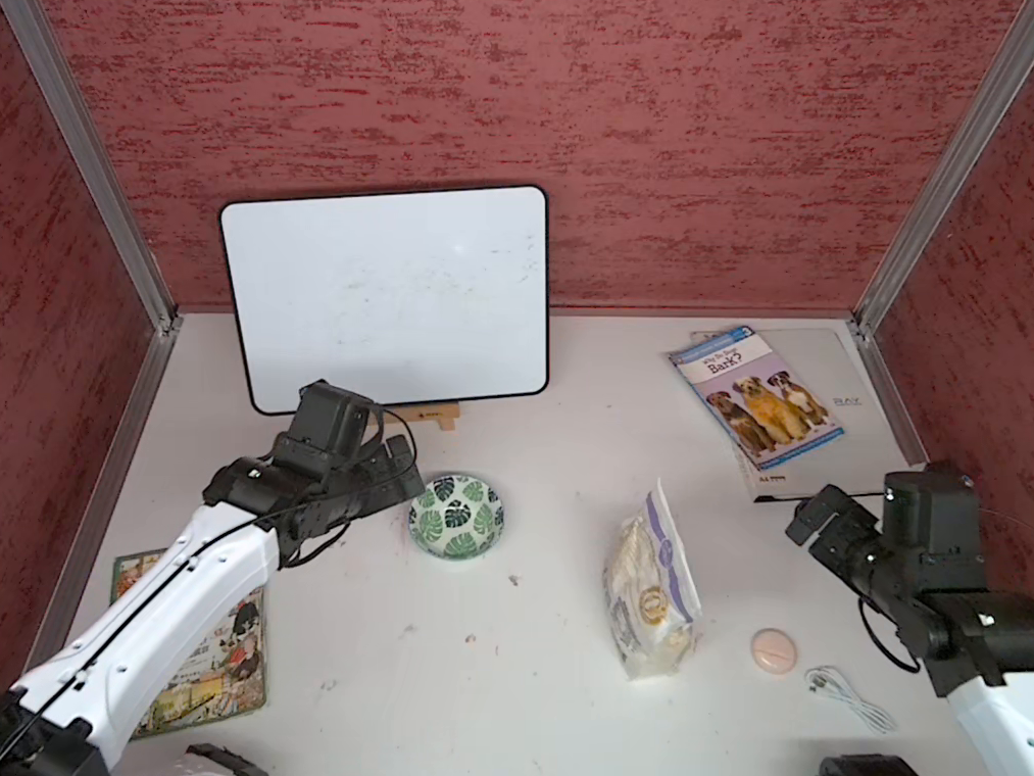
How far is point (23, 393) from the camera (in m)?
0.895
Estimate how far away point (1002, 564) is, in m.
0.947
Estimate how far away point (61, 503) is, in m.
0.991
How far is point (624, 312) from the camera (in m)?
1.274
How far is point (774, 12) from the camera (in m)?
0.888
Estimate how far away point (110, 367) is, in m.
1.121
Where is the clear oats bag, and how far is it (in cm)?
(654, 604), 76.7 cm
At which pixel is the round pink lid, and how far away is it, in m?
(774, 649), 0.871 m
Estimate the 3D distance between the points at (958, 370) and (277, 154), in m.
1.012
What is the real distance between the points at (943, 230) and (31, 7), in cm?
124.5
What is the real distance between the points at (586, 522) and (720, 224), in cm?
50.3
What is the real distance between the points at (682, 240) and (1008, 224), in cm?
42.1
